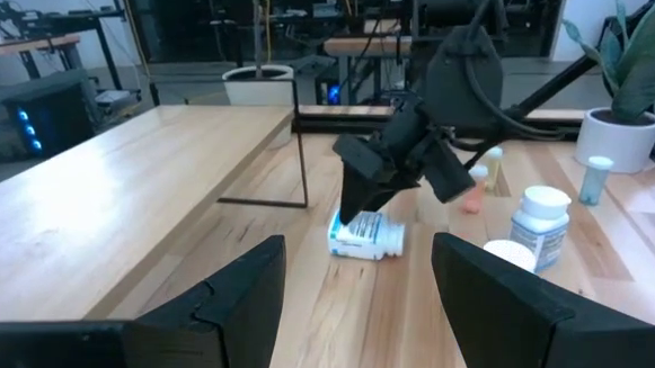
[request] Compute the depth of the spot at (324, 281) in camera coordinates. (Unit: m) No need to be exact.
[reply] 0.39 m
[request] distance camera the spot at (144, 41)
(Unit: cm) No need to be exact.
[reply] 457 cm
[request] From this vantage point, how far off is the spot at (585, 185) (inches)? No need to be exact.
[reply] 19 in
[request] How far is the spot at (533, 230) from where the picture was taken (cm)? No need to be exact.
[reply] 36 cm
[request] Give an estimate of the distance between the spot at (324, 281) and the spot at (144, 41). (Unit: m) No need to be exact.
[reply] 5.14 m
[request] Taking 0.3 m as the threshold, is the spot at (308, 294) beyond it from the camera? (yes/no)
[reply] yes
